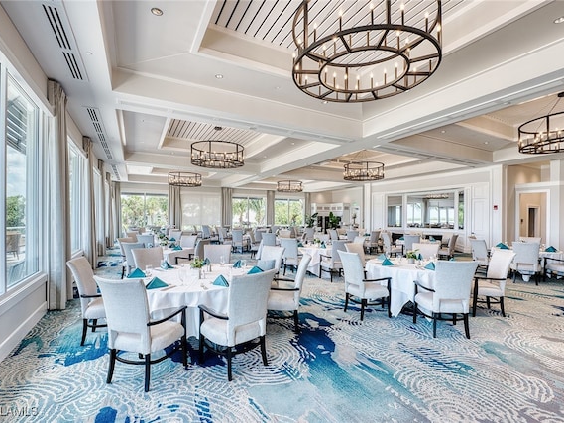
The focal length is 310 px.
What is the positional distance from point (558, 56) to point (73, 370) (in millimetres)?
6554

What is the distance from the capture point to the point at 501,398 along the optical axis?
99.2 inches

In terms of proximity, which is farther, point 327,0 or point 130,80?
point 130,80

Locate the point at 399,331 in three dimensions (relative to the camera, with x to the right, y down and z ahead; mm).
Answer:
(1528, 1553, 3944)

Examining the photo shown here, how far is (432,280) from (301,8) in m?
3.57

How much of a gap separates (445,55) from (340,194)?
1647 cm

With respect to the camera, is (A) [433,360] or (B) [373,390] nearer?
(B) [373,390]

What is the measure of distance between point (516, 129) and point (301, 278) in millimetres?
8091

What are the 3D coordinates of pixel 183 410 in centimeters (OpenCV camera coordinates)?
(-76, 155, 239)

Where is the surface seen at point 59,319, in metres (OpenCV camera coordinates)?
(-3.09, 1.51, 4.32)

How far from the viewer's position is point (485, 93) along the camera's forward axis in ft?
14.9

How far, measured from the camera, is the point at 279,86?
5232 millimetres

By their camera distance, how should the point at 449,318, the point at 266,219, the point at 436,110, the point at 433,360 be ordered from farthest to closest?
the point at 266,219 > the point at 436,110 > the point at 449,318 > the point at 433,360

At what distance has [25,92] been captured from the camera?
3.96 m

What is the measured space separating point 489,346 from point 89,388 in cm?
415

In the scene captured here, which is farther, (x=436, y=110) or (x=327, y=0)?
(x=436, y=110)

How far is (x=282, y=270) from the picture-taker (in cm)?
815

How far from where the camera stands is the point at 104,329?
4.06m

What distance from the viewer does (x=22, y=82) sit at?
3.54m

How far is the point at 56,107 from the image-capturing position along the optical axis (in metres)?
4.44

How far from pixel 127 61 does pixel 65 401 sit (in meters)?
4.17

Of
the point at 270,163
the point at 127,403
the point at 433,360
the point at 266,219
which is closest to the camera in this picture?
the point at 127,403

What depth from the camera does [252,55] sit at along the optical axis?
4515 mm
